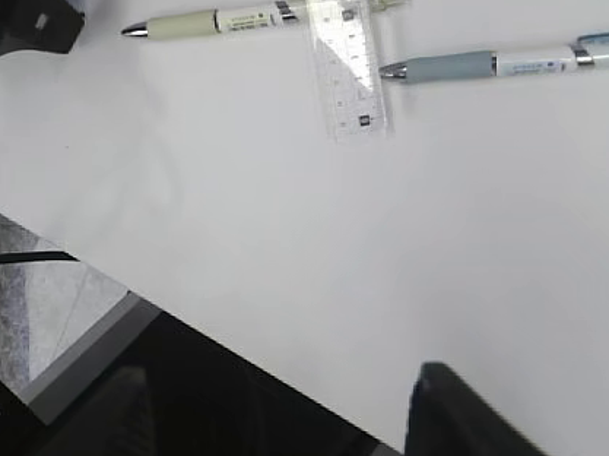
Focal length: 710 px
> Would you say point (x=489, y=192) lies more than 20 centimetres from where the camera is?
Yes
> Checking: how far is point (x=489, y=192) from point (x=330, y=312)?
9.7 centimetres
> Distance of point (x=576, y=351) from the lens?
33.2 centimetres
> How far does the camera sit from point (x=330, y=312)?
36.2 centimetres
> Estimate the true distance between point (x=530, y=329) and point (x=533, y=133).
9.0 centimetres
